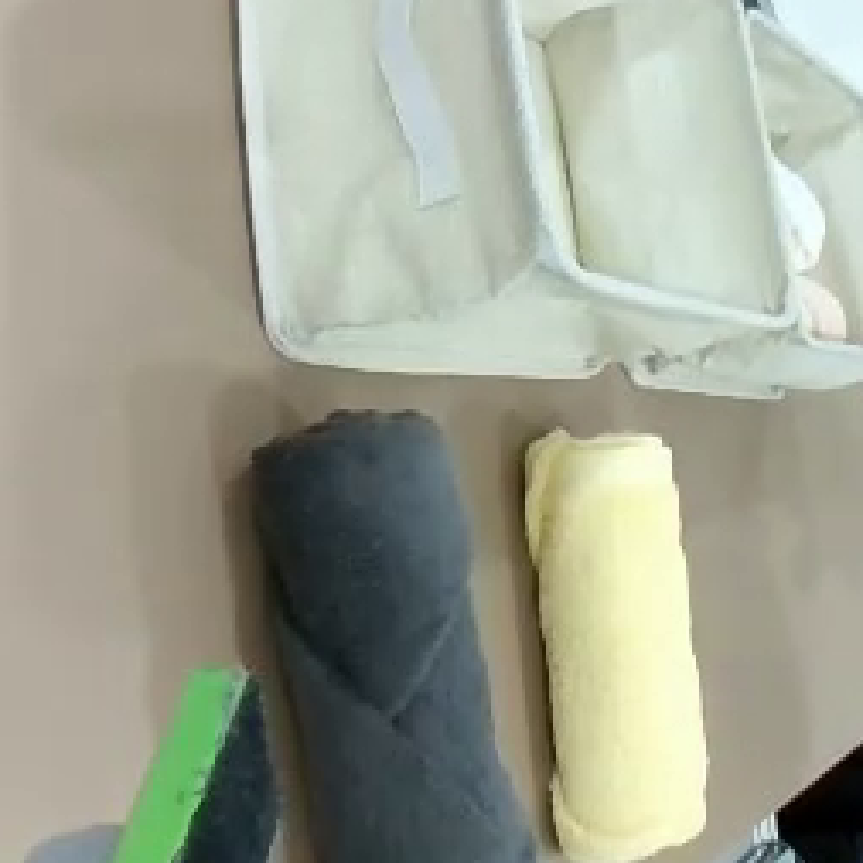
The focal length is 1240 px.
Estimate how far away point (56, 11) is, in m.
0.409
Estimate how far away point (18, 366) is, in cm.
37.2
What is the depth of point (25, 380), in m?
0.374
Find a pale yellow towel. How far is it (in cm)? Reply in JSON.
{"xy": [619, 653], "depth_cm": 58.2}
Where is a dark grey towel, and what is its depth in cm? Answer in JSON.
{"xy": [397, 687], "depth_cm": 41.9}
